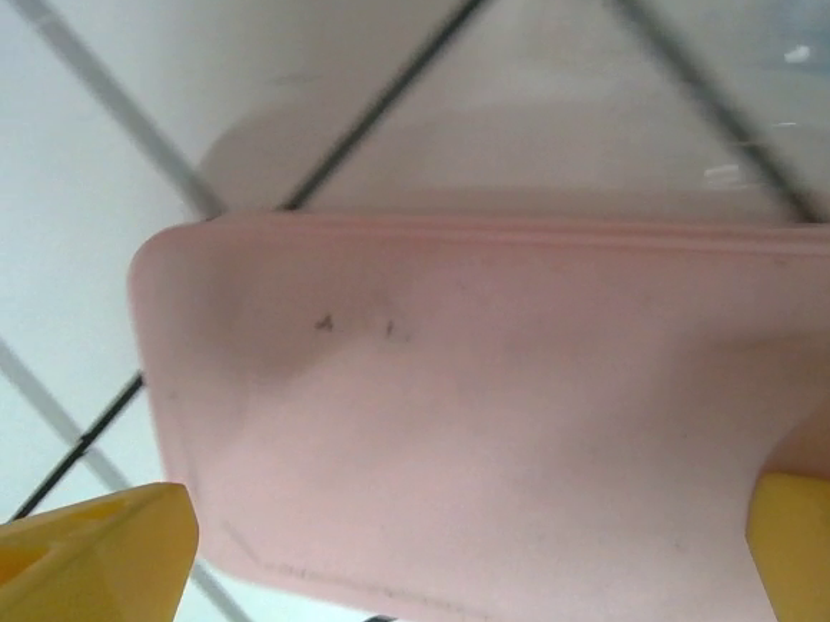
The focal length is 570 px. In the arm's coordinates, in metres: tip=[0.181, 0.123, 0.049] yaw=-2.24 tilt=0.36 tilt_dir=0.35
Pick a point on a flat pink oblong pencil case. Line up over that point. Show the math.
Flat pink oblong pencil case: at (487, 425)
Spot straight below the gripper: (507, 436)
Error right in the picture ≈ -0.004 m
Error up in the picture ≈ 0.002 m
Picture right, in the arm's axes = (cos(yaw), sin(yaw)) = (cos(-2.24), sin(-2.24)) = (-0.620, -0.784)
Picture up, in the arm's axes = (-sin(yaw), cos(yaw)) = (0.784, -0.620)
Move = error right · picture right + error up · picture up = -0.004 · (-0.620, -0.784) + 0.002 · (0.784, -0.620) = (0.004, 0.002) m
New position = tip + move = (0.181, 0.123) + (0.004, 0.002) = (0.185, 0.125) m
Distance to move = √(0.004² + 0.002²) = 0.004 m
Lined up before the move (within 0.02 m)? 0.004 < 0.02, so yes
